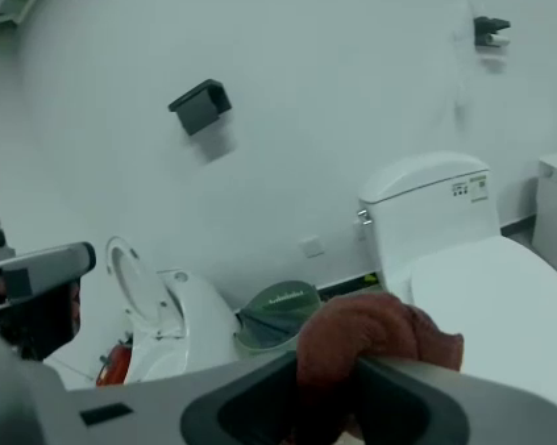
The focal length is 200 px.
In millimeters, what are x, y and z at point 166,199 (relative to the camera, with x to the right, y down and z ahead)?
(-514, -114, 896)

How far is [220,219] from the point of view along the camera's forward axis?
0.904m

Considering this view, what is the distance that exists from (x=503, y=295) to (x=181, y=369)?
880 millimetres

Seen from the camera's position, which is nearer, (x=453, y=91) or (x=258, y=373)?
(x=258, y=373)

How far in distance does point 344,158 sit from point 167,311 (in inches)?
32.67

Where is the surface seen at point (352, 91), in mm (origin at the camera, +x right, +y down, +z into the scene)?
(236, -475, 620)

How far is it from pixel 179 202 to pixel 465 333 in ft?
3.489

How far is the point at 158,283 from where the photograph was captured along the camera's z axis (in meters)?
0.602

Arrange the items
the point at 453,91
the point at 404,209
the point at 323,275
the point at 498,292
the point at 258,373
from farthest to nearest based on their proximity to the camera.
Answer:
the point at 323,275 > the point at 453,91 > the point at 404,209 > the point at 498,292 > the point at 258,373

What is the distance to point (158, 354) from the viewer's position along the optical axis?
0.698 m

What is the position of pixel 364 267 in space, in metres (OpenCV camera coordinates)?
(0.429, 0.226, 0.912)

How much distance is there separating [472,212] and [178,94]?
107.6 cm

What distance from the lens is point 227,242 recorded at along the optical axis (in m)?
0.952

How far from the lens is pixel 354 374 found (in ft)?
0.251

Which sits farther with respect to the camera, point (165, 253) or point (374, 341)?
point (165, 253)

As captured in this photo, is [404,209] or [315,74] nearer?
[404,209]

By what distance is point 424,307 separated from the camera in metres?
0.292

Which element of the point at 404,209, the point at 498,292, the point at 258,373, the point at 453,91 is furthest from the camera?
the point at 453,91

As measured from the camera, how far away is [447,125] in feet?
1.916

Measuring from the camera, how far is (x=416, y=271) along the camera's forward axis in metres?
0.371

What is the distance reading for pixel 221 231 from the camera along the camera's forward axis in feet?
3.043

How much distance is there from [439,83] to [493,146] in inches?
15.60

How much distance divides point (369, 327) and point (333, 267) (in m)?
0.897
